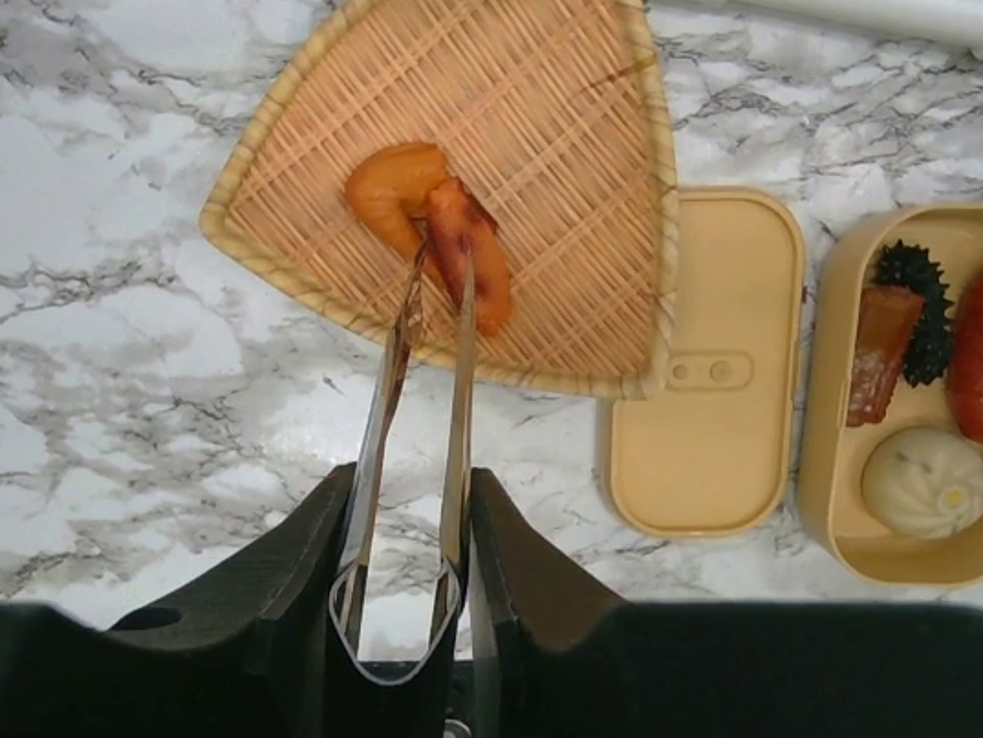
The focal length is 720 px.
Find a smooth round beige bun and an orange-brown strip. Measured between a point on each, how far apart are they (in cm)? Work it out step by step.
Smooth round beige bun: pixel (927, 484), depth ≈ 35.7 cm
Orange-brown strip: pixel (881, 354), depth ≈ 35.0 cm
Gap in the image plane ≈ 7.0 cm
Depth gap = 35.7 − 35.0 = 0.7 cm
Straight-line distance = √(gap in the image plane² + depth gap²) = √(7.0² + 0.7²) = 7.0 cm
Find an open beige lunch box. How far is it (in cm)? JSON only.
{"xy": [833, 489], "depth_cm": 35.2}
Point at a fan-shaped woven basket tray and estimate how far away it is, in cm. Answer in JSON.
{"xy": [533, 88], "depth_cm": 34.8}
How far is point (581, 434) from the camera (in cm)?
39.3
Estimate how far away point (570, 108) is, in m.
0.35
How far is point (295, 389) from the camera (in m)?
0.39
